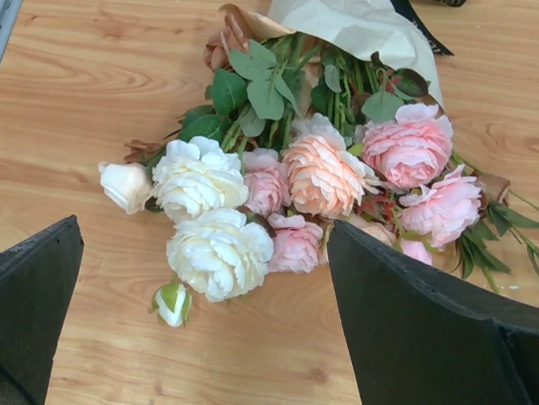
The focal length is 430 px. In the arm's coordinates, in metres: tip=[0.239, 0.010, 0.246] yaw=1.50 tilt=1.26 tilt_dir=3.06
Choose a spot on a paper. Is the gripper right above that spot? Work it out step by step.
Paper: pixel (331, 3)
Spot straight below the gripper: (201, 285)
Gap right in the picture: about 0.125 m
Gap up in the picture: about 0.276 m
Picture right, in the arm's axes = (cos(yaw), sin(yaw)) = (cos(1.50), sin(1.50)) = (0.071, 0.997)
Picture up, in the arm's axes = (-sin(yaw), cos(yaw)) = (-0.997, 0.071)
Move = gap right * picture right + gap up * picture up = 0.125 * (0.071, 0.997) + 0.276 * (-0.997, 0.071) = (-0.266, 0.144) m
Target = tip + move = (0.239, 0.010) + (-0.266, 0.144) = (-0.027, 0.154) m
Length of the move = sqrt((-0.266)^2 + 0.144^2) = 0.302 m
Lined up (within 0.02 m)? 0.302 >= 0.02, so no
